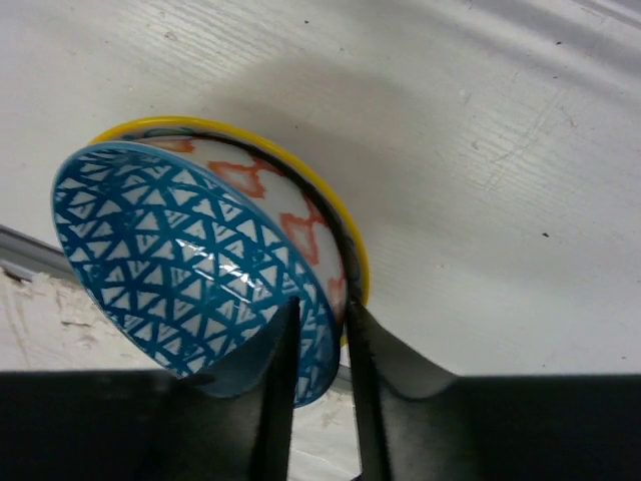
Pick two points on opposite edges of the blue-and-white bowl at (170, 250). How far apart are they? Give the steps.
True size ≈ 12.0 cm
Opposite edges: (67, 159), (324, 391)
Size in pixels = √((324 - 67)² + (391 - 159)²) = 346 px
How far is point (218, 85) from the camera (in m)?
0.166
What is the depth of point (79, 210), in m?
0.147
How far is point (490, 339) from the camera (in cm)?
21.5
